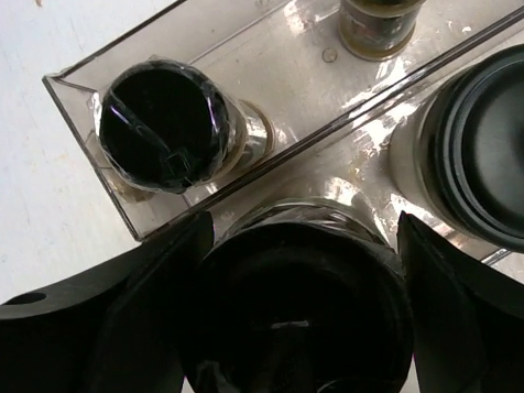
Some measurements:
[request] Left/right offset of the black-capped jar at [173, 134] with respect to the end effector?
A: left by 0.039 m
B: right by 0.039 m
[reply] A
[request] Given the gripper's current pointing direction, how far ahead of the fingertips is the black-capped jar at [173, 134], in meters?
[reply] 0.010 m
